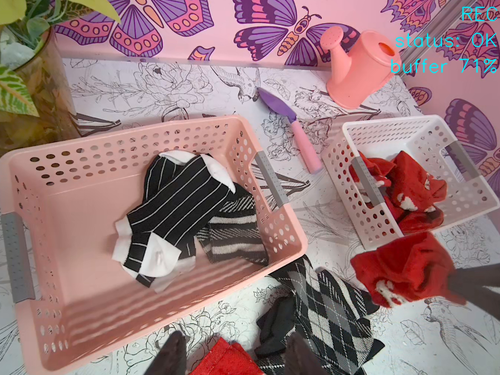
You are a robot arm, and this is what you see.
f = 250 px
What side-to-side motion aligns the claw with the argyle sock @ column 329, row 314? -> right by 0.127 meters
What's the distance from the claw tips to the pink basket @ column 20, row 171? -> 0.300 meters
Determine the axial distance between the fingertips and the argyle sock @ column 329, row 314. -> 0.181 meters
